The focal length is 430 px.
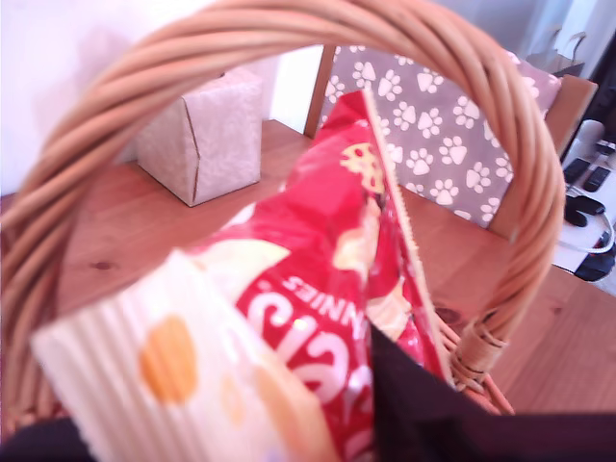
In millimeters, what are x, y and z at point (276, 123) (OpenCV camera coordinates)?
(-59, -175, 677)

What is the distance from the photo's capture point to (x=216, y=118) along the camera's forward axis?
43.5cm

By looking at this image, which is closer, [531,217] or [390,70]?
[531,217]

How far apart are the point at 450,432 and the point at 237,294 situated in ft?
0.132

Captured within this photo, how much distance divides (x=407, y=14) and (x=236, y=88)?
1.201 ft

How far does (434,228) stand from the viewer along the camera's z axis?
494 mm

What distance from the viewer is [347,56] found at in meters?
0.573

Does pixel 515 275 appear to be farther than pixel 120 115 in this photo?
Yes

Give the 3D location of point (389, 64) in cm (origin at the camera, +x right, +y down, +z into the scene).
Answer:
(9.2, -21.2, 54.0)

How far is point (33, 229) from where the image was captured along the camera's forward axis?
0.358 ft

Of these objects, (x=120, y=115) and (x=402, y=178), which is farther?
(x=402, y=178)

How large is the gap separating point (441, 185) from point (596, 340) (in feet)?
0.760

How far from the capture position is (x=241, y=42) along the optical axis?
0.317ft

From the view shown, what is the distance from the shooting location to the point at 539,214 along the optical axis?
0.137 metres

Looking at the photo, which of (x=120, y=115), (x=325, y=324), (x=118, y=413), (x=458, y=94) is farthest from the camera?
(x=458, y=94)

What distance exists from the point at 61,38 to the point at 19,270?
0.411 meters

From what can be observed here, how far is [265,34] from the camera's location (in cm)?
9.7

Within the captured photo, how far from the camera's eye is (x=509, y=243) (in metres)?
0.487

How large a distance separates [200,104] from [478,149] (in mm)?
303

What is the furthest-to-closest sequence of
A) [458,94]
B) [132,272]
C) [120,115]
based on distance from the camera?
[458,94], [132,272], [120,115]

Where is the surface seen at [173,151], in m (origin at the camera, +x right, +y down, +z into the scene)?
(-0.147, -0.088, 0.454)

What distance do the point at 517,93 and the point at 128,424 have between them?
11.3 centimetres

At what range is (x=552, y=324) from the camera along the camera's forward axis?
39.3cm
